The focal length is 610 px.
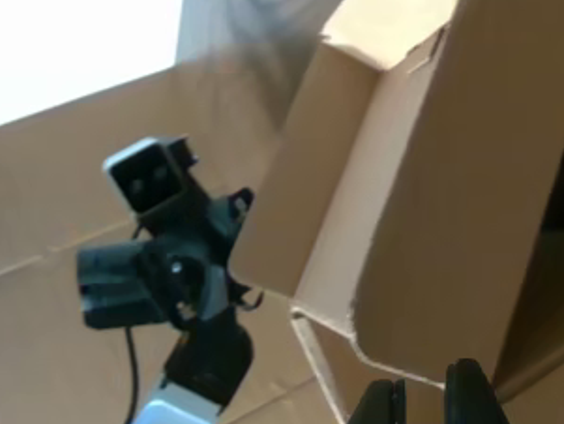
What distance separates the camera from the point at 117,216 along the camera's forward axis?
1.076 meters

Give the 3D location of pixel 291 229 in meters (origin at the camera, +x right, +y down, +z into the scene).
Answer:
(0.006, 0.009, 0.307)

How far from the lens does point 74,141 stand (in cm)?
106.3

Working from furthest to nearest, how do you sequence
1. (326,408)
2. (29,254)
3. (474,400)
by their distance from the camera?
(326,408), (29,254), (474,400)

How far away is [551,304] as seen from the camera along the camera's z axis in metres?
0.160

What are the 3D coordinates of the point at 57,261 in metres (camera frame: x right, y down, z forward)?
(-0.350, 0.079, 1.060)

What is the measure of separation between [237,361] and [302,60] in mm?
247

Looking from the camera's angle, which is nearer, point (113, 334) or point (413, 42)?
point (413, 42)

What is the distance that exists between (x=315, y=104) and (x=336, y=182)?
0.135 ft

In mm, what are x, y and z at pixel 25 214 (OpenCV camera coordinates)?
(-395, 3, 1053)

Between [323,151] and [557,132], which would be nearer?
[557,132]

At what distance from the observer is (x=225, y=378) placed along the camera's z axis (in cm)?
51.6

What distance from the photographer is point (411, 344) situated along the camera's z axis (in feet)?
0.403

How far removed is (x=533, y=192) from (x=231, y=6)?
488mm

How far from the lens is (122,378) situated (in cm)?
107.3

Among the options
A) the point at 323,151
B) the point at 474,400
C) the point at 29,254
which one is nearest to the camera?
the point at 474,400

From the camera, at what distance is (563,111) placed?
129 millimetres

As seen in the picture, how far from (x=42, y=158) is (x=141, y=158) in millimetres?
677

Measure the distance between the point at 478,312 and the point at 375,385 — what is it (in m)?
0.049

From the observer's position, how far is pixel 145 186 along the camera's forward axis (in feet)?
1.456

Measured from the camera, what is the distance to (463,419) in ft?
0.238

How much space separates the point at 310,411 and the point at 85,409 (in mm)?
373

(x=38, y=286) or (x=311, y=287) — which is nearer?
(x=311, y=287)
